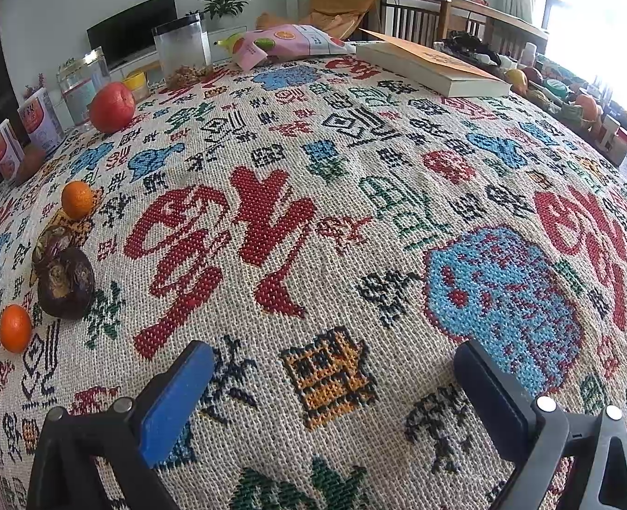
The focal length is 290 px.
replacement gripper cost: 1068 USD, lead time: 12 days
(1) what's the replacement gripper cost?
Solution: 1068 USD
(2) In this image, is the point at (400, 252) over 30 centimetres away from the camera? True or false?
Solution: false
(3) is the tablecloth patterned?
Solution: Yes, it is.
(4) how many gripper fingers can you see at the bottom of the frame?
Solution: Two
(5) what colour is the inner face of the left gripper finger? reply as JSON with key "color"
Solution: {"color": "blue"}
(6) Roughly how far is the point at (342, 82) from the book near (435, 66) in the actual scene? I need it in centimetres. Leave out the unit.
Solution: 11.8
